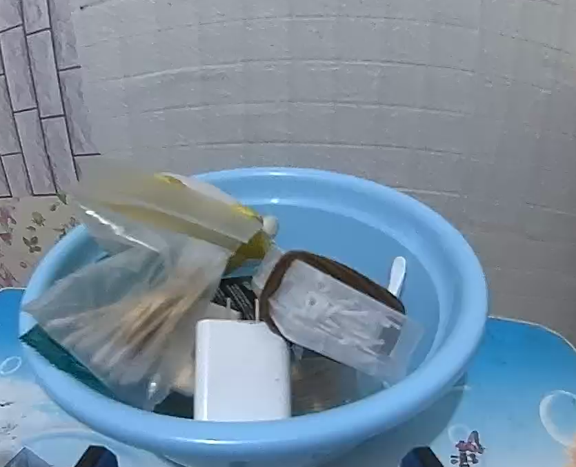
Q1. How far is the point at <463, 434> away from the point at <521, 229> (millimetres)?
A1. around 643 millimetres

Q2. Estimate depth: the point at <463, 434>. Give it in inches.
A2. around 9 inches

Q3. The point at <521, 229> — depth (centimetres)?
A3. around 75 centimetres

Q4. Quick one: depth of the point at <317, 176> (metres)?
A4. around 0.33 metres

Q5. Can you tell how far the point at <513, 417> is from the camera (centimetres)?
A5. around 23 centimetres

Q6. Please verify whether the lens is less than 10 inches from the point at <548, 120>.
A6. no

